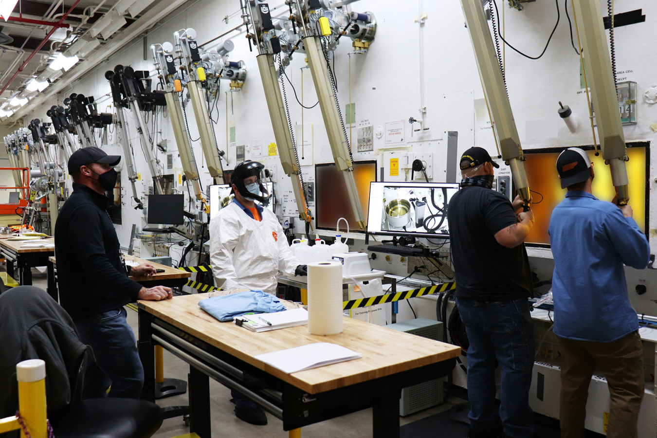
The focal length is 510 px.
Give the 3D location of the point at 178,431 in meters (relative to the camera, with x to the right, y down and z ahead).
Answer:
(-0.91, 1.29, 3.08)

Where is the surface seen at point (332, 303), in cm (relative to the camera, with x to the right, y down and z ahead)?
(1, 30, 178)

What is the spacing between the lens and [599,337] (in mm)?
2332

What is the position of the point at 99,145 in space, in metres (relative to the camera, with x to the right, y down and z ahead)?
(-4.94, -1.59, 10.98)

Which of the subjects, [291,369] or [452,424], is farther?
[452,424]

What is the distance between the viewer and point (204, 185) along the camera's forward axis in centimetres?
740

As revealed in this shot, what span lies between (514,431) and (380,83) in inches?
120

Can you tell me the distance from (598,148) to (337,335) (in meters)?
2.24

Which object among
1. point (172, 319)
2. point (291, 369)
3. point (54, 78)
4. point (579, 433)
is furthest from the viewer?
point (54, 78)

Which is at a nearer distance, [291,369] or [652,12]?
[291,369]

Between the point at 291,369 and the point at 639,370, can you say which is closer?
the point at 291,369

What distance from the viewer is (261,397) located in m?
1.56

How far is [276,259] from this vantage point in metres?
3.26

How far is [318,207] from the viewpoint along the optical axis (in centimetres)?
526

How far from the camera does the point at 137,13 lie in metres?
7.52

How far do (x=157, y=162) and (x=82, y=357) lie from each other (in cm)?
713

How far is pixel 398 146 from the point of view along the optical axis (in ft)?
14.4

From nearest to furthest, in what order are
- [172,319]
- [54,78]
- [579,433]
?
1. [172,319]
2. [579,433]
3. [54,78]

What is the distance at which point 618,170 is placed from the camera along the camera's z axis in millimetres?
2658

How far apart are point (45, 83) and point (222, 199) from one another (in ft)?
27.0

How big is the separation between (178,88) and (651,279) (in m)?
5.63

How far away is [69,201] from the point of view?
95.9 inches

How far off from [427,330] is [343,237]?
1659 mm
